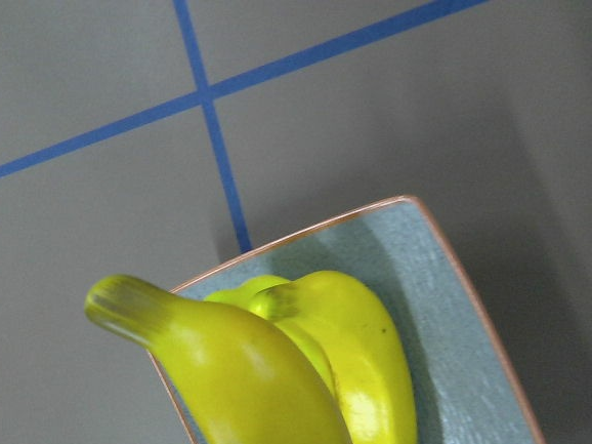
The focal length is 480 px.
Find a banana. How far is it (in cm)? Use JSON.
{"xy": [269, 420], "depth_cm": 12.6}
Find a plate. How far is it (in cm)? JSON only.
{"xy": [481, 441], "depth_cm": 24.8}
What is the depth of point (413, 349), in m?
0.261
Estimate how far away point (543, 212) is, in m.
0.265
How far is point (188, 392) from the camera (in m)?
0.134
